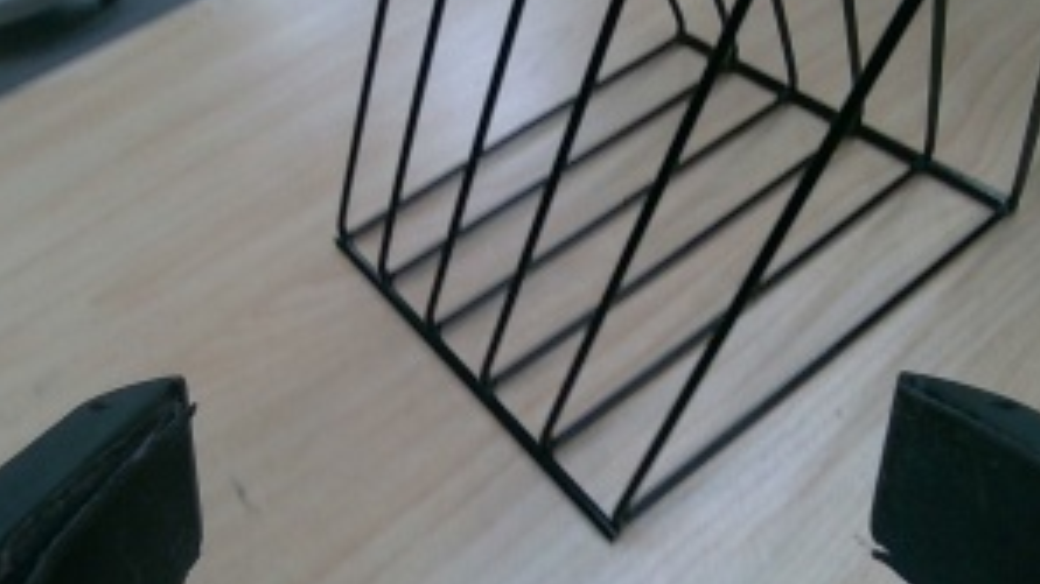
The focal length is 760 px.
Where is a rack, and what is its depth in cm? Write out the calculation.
Position in the image: (572, 271)
Opposite edges: (337, 241), (982, 241)
Span in pixels = 982 - 337 = 645 px
Physical span ~ 23.4 cm
Distance from the camera = focal length * physical span / span in pixels = 760 * 23.4 / 645 = 27.6 cm
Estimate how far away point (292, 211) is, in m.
0.323
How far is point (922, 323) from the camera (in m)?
0.248
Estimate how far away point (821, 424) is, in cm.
23.4
